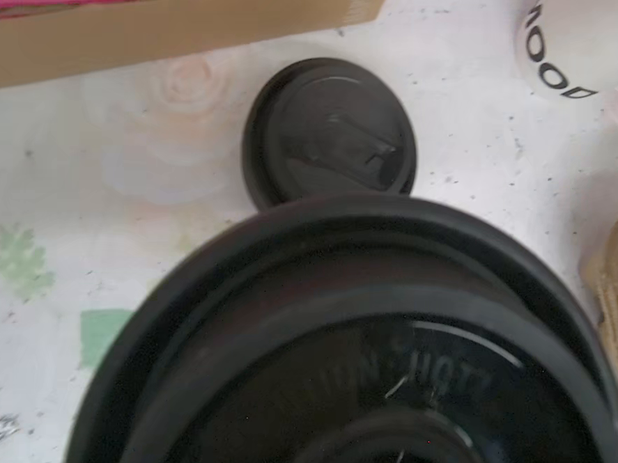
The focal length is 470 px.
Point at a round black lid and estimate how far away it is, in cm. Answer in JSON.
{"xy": [329, 136], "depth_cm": 22.5}
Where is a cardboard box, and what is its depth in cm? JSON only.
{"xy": [87, 38], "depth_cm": 20.3}
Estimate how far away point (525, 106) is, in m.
0.303
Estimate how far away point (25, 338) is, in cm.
21.3
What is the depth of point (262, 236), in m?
0.071
